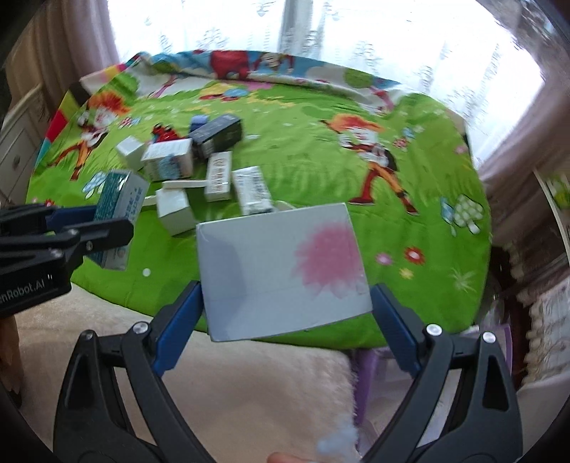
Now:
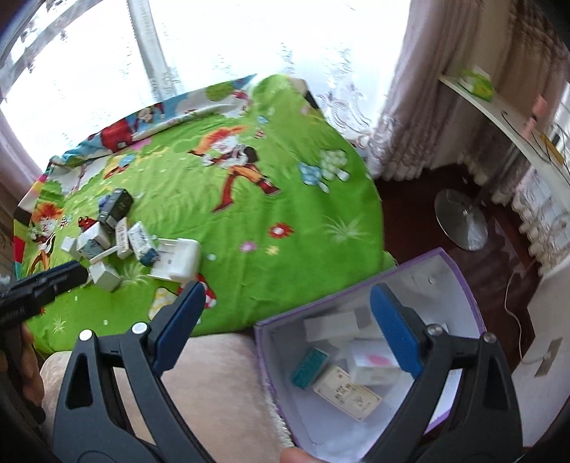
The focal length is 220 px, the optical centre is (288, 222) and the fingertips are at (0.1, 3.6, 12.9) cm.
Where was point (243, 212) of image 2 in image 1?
[382, 218]
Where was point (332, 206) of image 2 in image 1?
[457, 252]
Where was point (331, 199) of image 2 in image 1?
[458, 244]
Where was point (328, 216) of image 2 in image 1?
[454, 261]
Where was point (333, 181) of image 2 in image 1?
[462, 228]
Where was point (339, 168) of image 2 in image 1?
[472, 220]
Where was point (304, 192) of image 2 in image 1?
[440, 226]
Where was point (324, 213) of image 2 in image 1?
[452, 256]
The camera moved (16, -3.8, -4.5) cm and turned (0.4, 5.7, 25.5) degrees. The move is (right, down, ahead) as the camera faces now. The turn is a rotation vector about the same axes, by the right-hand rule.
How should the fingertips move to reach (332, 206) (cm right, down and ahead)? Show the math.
Match in image 1: (457, 252)
Lens distortion: too large to triangulate
Depth ≈ 32.7 cm
Right of the camera ≈ 6.8 cm
Down from the camera ≈ -2.4 cm
From the fingertips = (right, down, depth) − fingertips = (6.8, -2.4, 32.7) − (0.1, 3.6, 12.9) = (6.7, -6.0, 19.8) cm
Would closing now pinch that exact spot? no
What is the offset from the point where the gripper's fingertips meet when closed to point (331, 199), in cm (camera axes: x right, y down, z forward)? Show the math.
Match in image 1: (458, 244)
Lens distortion: too large to triangulate
Depth ≈ 33.4 cm
Right of the camera = (x − centre x) × depth ÷ focal length = (331 − 288) × 33.4 ÷ 220 = 6.5 cm
Down from the camera = (y − centre y) × depth ÷ focal length = (199 − 222) × 33.4 ÷ 220 = -3.5 cm
From the fingertips = (right, down, depth) − fingertips = (6.5, -3.5, 33.4) − (0.1, 3.6, 12.9) = (6.4, -7.1, 20.5) cm
Would closing now pinch that exact spot? no
